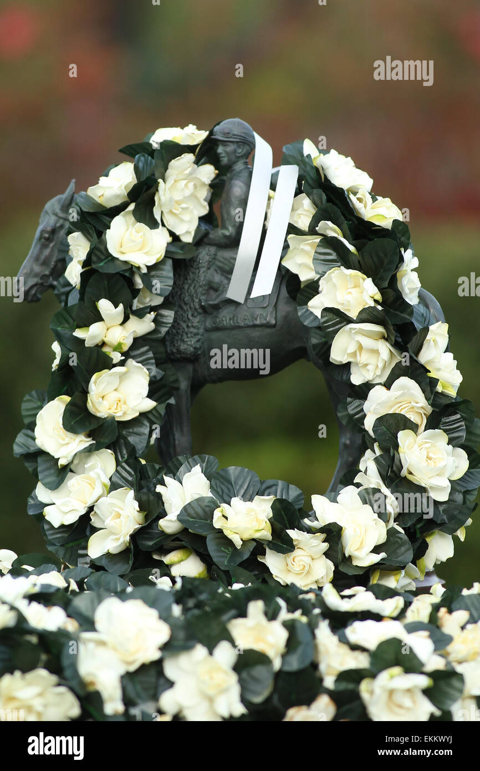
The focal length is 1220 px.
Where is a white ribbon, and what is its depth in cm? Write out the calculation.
Location: (253, 221)
Opposite edges: (237, 302), (266, 142)
Apparent span = √((266 - 237)² + (302 - 142)²) = 163 px
Actual span ≈ 17.6 cm
Depth = focal length × actual span / apparent span = 1220 × 17.6 / 163 = 131.7 cm
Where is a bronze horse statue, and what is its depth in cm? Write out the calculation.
Location: (209, 307)
Opposite edges: (59, 196), (361, 436)
Apparent span = √((361 - 59)² + (436 - 196)²) = 386 px
Actual span ≈ 43.1 cm
Depth = focal length × actual span / apparent span = 1220 × 43.1 / 386 = 136.2 cm
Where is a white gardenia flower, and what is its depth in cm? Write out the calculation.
Location: (183, 195)
Opposite edges: (175, 233), (193, 155)
Apparent span = √((193 - 175)² + (233 - 155)²) = 80 px
Actual span ≈ 8.9 cm
Depth = focal length × actual span / apparent span = 1220 × 8.9 / 80 = 135.7 cm
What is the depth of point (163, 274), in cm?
132.5
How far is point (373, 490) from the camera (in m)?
1.252
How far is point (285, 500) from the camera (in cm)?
124.3
